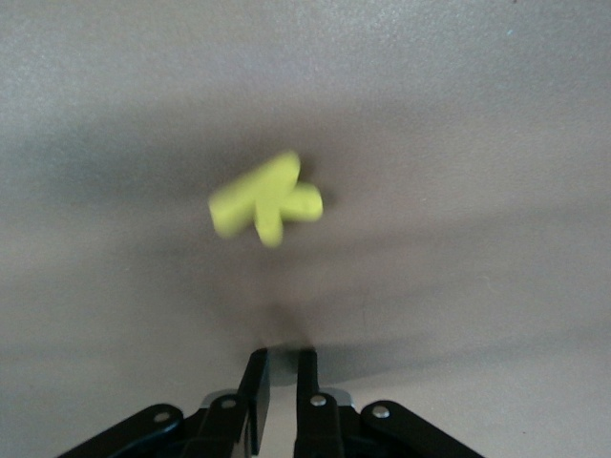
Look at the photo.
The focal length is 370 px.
Is pixel x=479, y=429 nearer to the point the photo was taken from than pixel x=264, y=211?
A: No
B: Yes
A

Give me the depth of pixel x=184, y=119.
A: 117.2 centimeters
B: 25.2 centimeters
C: 11.7 centimeters
D: 54.3 centimeters
C

in the picture how much farther away pixel x=34, y=443 is than pixel x=584, y=116
A: 9.2 centimeters
B: 5.6 centimeters
B

